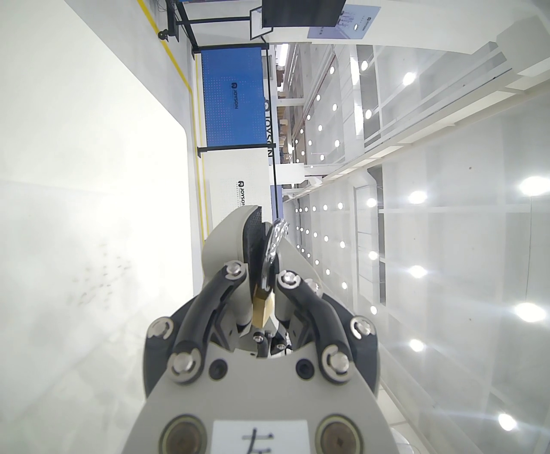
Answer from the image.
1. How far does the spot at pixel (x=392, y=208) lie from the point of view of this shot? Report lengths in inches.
262.2
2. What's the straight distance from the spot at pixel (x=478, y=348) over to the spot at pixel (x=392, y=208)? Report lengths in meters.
4.371
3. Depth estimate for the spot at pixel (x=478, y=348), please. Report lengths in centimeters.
474.9
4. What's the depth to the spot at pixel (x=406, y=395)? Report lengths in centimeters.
685.7
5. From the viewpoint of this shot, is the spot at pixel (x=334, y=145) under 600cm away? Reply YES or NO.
NO
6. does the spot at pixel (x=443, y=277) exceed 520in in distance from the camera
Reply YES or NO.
NO
